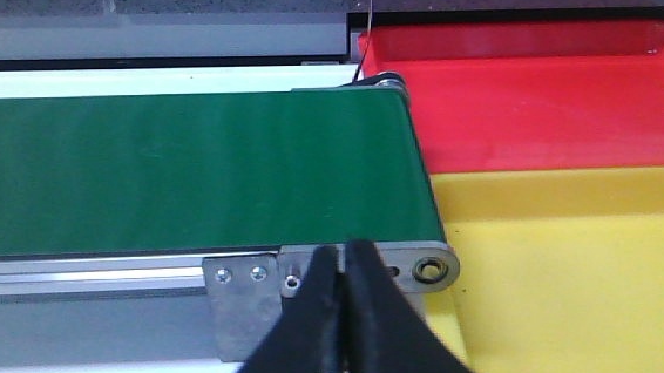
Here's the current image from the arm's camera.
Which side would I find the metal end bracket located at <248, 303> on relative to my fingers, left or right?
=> left
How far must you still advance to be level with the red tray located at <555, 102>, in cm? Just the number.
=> 39.1
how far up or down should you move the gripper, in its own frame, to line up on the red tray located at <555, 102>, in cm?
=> down: 8.5
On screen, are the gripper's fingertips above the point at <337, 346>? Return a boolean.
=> True
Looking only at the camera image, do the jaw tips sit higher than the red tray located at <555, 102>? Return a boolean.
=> False
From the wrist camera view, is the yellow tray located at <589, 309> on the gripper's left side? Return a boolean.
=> False
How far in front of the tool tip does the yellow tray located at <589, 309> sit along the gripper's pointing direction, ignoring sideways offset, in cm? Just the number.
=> 16.2
